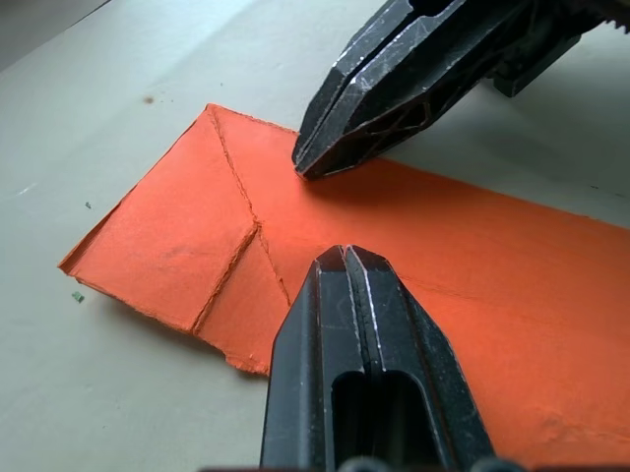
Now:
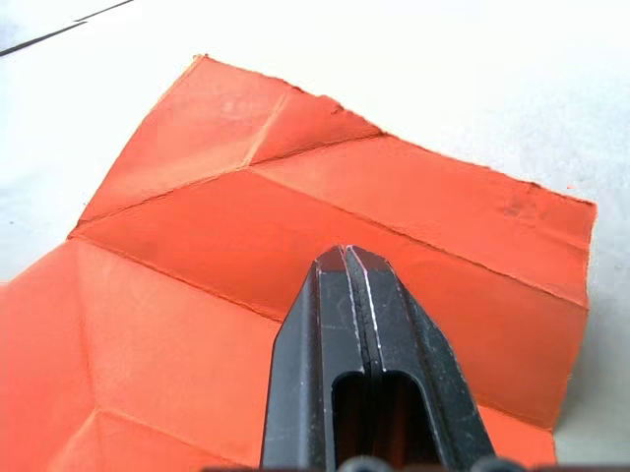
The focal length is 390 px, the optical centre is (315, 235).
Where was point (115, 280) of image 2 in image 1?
[256, 134]
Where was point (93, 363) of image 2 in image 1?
[248, 193]
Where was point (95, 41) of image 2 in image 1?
out of view
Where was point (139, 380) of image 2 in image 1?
[285, 203]
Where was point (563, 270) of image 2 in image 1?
out of view
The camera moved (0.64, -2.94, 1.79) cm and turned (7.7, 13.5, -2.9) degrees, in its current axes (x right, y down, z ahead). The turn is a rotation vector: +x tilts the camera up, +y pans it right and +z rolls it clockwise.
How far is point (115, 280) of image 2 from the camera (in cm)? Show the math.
Match in image 1: (256, 134)
Lens distortion: small
Corrected for the turn = (256, 134) rotated by (-7.7, -13.5, 2.9) degrees = (164, 179)
Parallax in y = 179 − 280 = -101 px
Pixels from centre = 179 − 235 = -56 px
Depth = (focal length × move down − pixels from centre × move ahead) ÷ parallax = (390 × (-2.94) − (-56) × 1.79) ÷ (-101) = (-1146.6 − (-100.24)) ÷ (-101) = -1046.36 ÷ (-101) = 10.4 cm
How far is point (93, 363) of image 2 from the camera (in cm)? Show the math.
Match in image 1: (248, 193)
Lens distortion: small
Corrected for the turn = (248, 193) rotated by (-7.7, -13.5, 2.9) degrees = (149, 239)
Parallax in y = 239 − 363 = -124 px
Pixels from centre = 239 − 235 = 4 px
Depth = (focal length × move down − pixels from centre × move ahead) ÷ parallax = (390 × (-2.94) − 4 × 1.79) ÷ (-124) = (-1146.6 − 7.16) ÷ (-124) = -1153.76 ÷ (-124) = 9.3 cm
